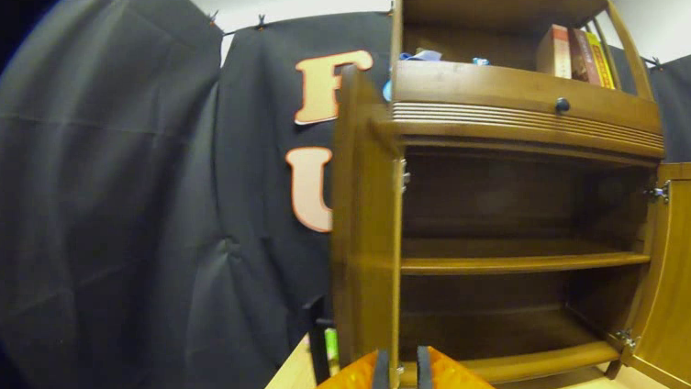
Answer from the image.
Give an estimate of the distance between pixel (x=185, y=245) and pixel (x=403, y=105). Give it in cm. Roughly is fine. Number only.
85
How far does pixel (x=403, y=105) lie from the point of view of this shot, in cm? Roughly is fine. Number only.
45
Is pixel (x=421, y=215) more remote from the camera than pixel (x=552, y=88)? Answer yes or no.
yes
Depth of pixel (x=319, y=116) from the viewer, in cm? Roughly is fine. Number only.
102
